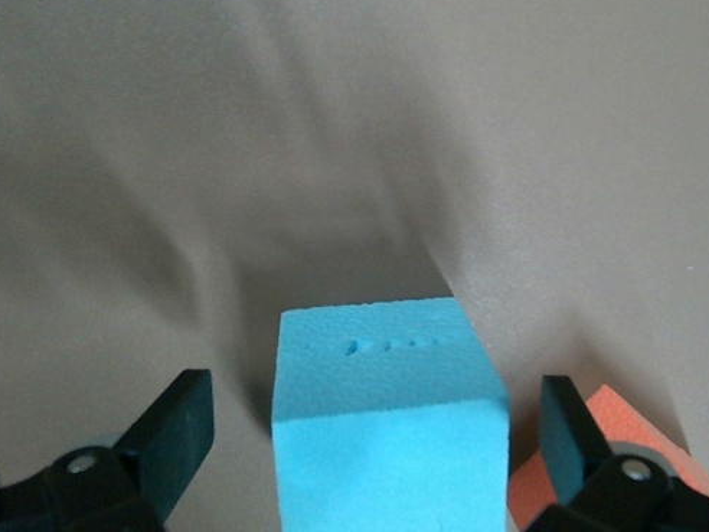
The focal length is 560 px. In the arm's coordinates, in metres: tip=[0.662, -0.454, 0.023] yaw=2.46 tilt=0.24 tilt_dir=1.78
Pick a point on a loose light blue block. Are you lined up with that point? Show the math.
Loose light blue block: pixel (386, 411)
Going straight down, the gripper lands at: (377, 403)
Offset right in the image ~ 0.000 m
Offset up in the image ~ 0.016 m
Image right, in the arm's axes = (cos(yaw), sin(yaw)) = (cos(2.46), sin(2.46)) = (-0.777, 0.630)
Image up, in the arm's axes = (-sin(yaw), cos(yaw)) = (-0.630, -0.777)
Move = offset right * image right + offset up * image up = 0.000 * (-0.777, 0.630) + 0.016 * (-0.630, -0.777) = (-0.010, -0.012) m
New position = tip + move = (0.662, -0.454) + (-0.010, -0.012) = (0.652, -0.466) m
Length of the move = sqrt((-0.010)**2 + (-0.012)**2) = 0.016 m
Lined up (within 0.02 m)? 0.016 < 0.02, so yes
